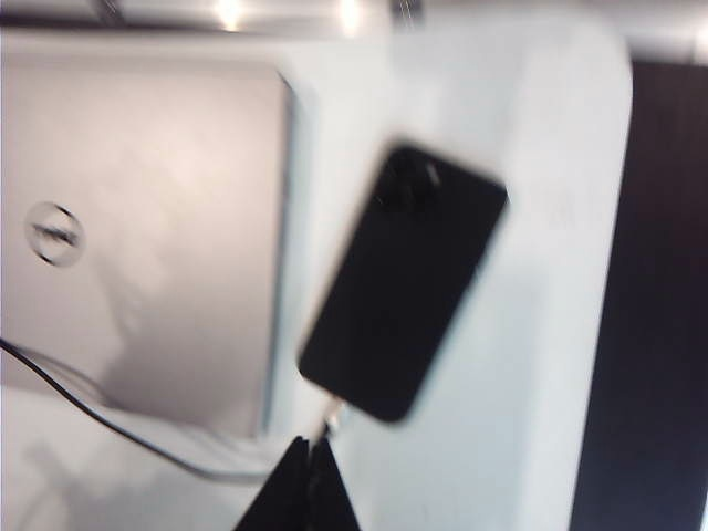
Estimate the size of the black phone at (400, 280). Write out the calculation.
Physical span ≈ 16.0 cm
Opposite edges: (347, 401), (452, 164)
Span in the image = √((452 - 347)² + (401 - 164)²) = 259 px
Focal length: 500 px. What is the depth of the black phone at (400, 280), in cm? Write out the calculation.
Depth = focal length · physical span / span in the image = 500 · 16.0 / 259 = 30.9 cm
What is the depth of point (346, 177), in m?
0.312
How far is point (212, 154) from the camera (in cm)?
31.0
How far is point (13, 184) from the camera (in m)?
0.348
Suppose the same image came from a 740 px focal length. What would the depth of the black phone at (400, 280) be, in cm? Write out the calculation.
Depth = focal length · physical span / span in the image = 740 · 16.0 / 259 = 45.7 cm
